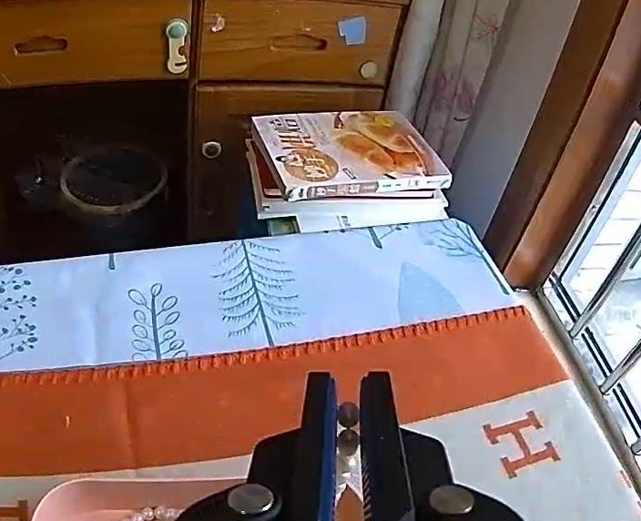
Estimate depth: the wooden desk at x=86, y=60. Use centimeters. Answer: 78.2 centimeters
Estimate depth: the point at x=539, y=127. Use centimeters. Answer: 79.8 centimeters
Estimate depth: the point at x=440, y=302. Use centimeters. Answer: 44.6 centimeters
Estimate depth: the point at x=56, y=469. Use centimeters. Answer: 30.0 centimeters
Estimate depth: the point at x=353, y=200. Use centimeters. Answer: 70.7 centimeters
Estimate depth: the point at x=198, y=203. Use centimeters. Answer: 103.3 centimeters
